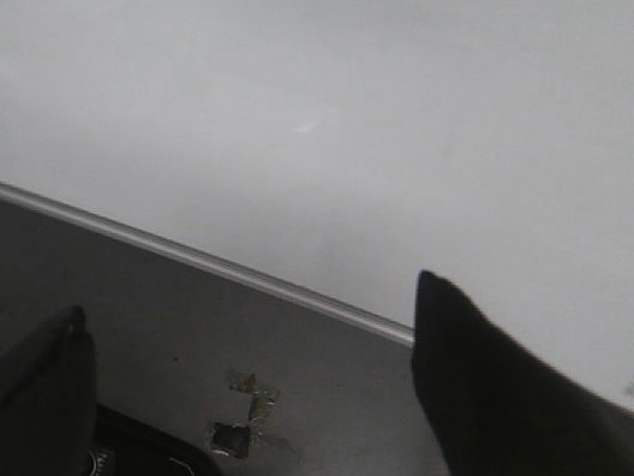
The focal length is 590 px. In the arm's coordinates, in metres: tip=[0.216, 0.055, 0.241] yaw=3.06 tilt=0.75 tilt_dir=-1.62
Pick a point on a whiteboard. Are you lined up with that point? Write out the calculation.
Whiteboard: at (341, 100)
Where the gripper would land if lowered straight down: (282, 418)
Error right in the image ~ 0.041 m
Error up in the image ~ 0.149 m
Image right, in the arm's axes = (cos(yaw), sin(yaw)) = (cos(3.06), sin(3.06)) = (-0.997, 0.082)
Image up, in the arm's axes = (-sin(yaw), cos(yaw)) = (-0.082, -0.997)
Move = error right * image right + error up * image up = 0.041 * (-0.997, 0.082) + 0.149 * (-0.082, -0.997) = (-0.053, -0.145) m
Goal = tip + move = (0.216, 0.055) + (-0.053, -0.145) = (0.163, -0.090) m
Distance to move = sqrt((-0.053)**2 + (-0.145)**2) = 0.154 m
Lined up (within 0.02 m)? 0.154 >= 0.02, so no
